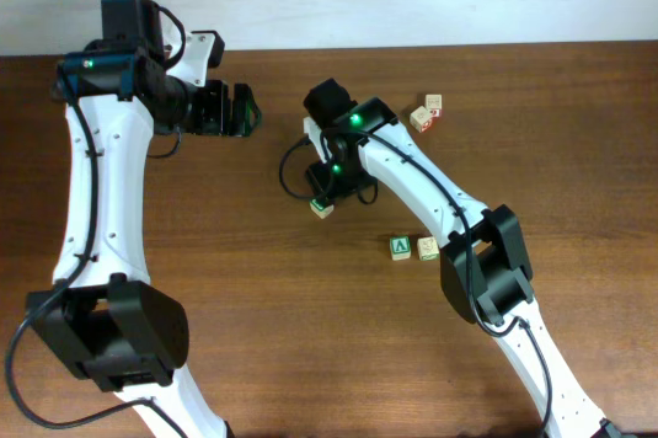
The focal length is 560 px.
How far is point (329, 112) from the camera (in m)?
0.764
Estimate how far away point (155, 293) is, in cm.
47.5
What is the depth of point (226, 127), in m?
0.696
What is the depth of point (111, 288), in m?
0.446
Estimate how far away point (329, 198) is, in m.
0.852
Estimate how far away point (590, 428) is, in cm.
67.7
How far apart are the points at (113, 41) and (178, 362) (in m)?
0.334
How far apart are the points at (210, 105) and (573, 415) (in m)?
0.577
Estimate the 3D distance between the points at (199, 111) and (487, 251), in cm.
38.5
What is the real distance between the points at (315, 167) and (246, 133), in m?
0.175
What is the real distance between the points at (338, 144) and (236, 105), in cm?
13.6
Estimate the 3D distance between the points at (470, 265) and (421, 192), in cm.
10.3
